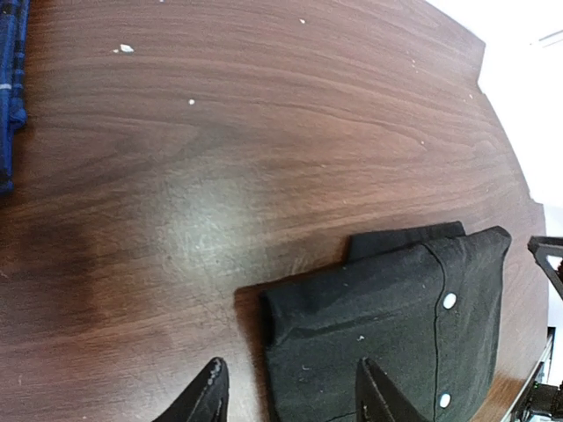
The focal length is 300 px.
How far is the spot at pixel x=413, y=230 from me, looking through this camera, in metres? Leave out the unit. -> 0.230
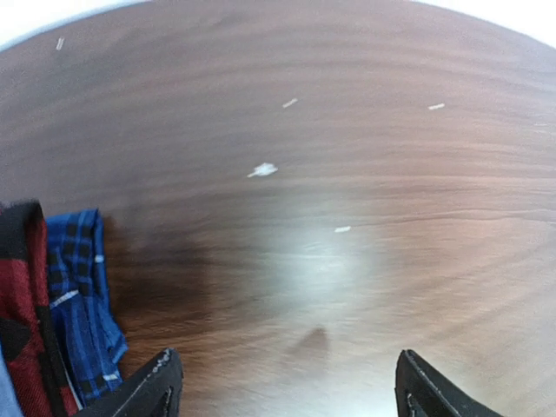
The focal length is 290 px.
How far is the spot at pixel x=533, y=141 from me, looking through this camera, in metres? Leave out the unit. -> 0.196
